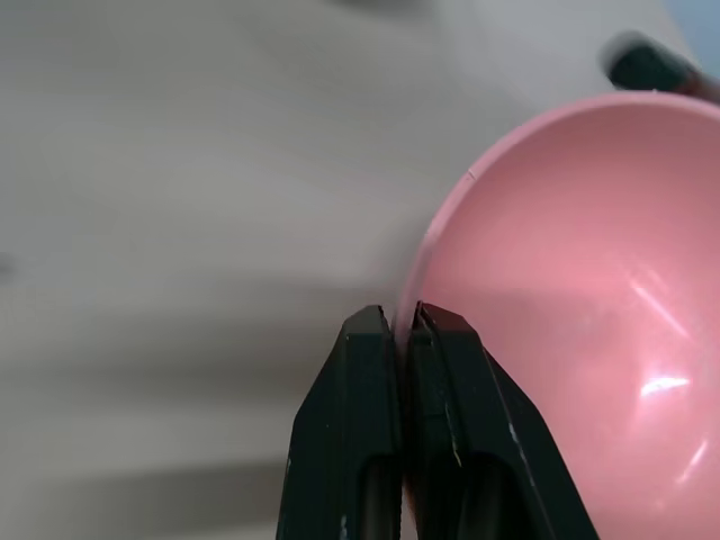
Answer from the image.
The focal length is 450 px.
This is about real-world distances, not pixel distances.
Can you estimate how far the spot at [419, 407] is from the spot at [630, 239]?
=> 10.4 cm
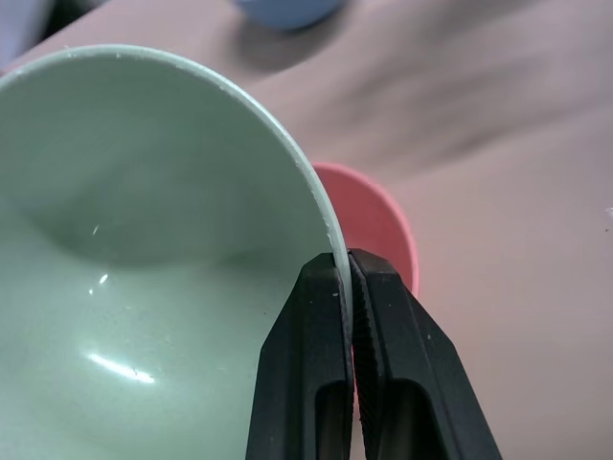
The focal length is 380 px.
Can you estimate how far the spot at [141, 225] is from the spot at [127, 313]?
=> 3.3 cm
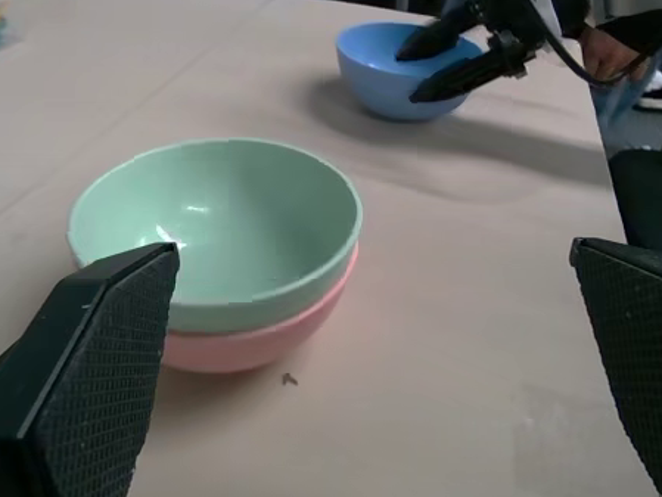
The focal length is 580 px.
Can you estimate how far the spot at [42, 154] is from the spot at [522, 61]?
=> 36.2 cm
